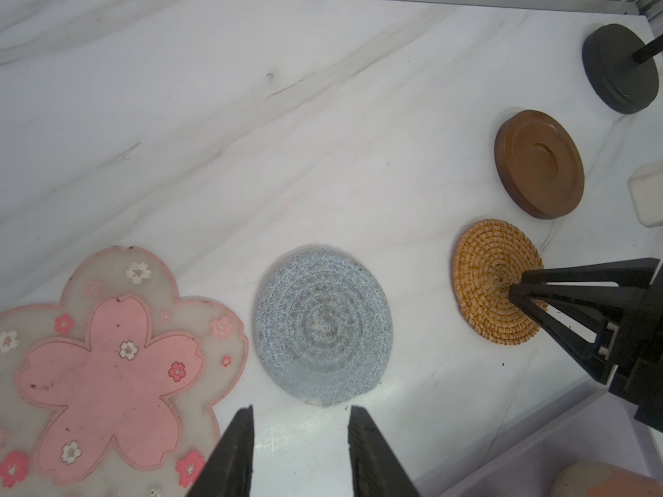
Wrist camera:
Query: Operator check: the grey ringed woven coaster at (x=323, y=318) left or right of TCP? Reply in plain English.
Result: I'd say right.
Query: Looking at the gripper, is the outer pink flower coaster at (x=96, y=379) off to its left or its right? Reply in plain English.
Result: Left, no doubt.
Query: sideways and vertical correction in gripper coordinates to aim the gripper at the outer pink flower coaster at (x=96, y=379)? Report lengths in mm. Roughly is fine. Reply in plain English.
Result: Go 123 mm to the left and 52 mm down.
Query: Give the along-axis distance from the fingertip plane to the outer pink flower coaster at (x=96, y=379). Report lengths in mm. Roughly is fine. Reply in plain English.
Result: 65 mm ahead.
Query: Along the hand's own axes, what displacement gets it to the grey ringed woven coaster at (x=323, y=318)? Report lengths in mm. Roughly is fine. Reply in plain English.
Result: The hand-frame displacement from the fingertips to the grey ringed woven coaster at (x=323, y=318) is 14 mm to the right, 47 mm down and 113 mm forward.
